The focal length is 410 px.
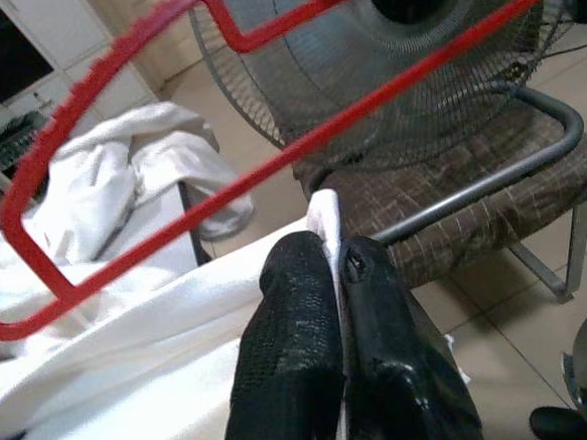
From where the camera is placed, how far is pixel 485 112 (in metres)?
0.541

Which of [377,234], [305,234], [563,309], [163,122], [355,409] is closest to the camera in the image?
[355,409]

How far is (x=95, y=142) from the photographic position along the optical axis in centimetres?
39.7

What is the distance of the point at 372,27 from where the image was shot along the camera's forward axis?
0.464 meters

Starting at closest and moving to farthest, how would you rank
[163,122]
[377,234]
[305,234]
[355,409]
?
[355,409] → [305,234] → [163,122] → [377,234]

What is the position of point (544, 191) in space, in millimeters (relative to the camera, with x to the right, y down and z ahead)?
(371, -41, 602)

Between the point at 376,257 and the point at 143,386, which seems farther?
the point at 143,386

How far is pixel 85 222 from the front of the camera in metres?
0.353

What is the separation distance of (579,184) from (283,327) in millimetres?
687

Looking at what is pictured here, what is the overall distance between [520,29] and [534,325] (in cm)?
62.2

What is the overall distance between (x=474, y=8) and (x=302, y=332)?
1.712 feet

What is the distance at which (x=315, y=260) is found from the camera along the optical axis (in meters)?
0.079

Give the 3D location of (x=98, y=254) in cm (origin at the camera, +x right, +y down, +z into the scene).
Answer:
(-17.5, 3.1, 36.0)

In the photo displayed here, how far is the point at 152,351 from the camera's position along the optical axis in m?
0.116

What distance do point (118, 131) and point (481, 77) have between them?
1.424ft

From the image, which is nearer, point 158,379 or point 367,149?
point 158,379

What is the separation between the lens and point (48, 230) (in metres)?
0.357

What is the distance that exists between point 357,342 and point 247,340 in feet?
0.057

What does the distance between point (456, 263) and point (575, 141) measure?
24.7cm

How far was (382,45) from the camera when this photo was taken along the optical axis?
472 mm

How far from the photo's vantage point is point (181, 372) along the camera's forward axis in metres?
0.116

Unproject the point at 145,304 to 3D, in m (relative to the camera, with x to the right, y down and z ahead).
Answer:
(-0.039, 0.022, 0.106)

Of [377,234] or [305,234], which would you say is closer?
[305,234]
